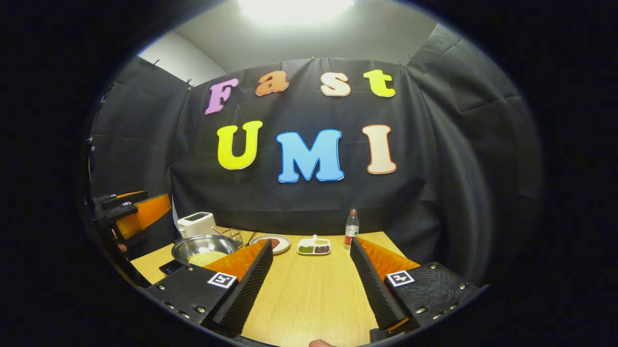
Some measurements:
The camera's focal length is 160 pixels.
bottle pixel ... column 352, row 227
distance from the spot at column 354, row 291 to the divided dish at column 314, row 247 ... 34.9cm.
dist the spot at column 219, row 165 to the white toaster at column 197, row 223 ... 45.6cm.
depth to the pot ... 47.2cm.
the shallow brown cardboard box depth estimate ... No shallow brown cardboard box in view.
